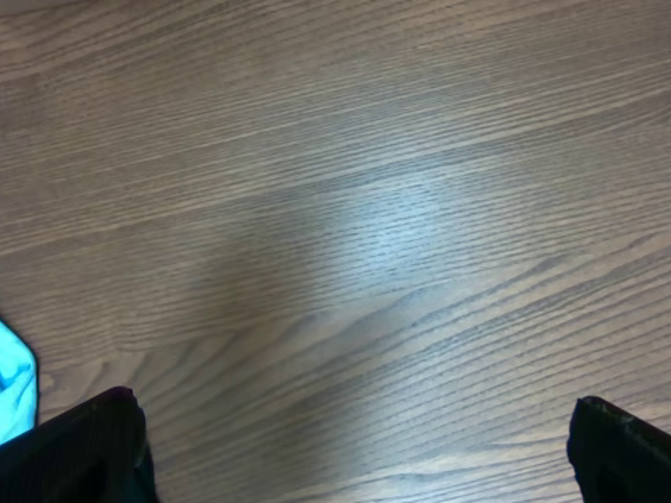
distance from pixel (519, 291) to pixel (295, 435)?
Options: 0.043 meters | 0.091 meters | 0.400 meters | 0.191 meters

0.191 meters

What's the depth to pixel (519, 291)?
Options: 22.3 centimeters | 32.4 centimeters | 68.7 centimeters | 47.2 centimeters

32.4 centimeters

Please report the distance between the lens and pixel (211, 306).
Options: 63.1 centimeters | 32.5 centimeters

32.5 centimeters

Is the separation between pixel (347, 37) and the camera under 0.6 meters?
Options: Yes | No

Yes

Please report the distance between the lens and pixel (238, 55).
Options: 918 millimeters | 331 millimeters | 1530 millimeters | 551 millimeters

331 millimeters

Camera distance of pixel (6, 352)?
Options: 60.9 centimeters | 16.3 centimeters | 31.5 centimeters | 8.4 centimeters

31.5 centimeters

